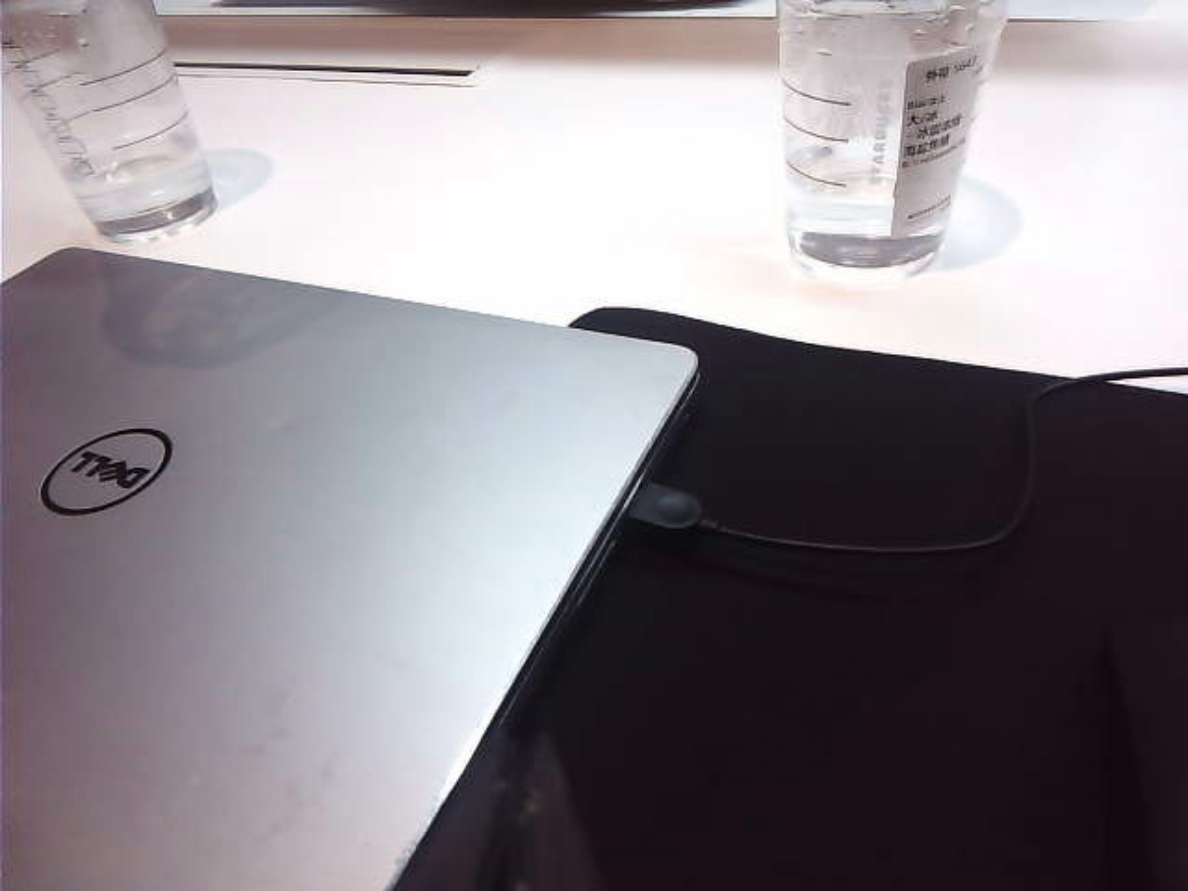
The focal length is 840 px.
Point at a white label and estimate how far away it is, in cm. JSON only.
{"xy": [929, 140], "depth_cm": 30.9}
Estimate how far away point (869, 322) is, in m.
0.334
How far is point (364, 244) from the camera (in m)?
0.425
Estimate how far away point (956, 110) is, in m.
0.304
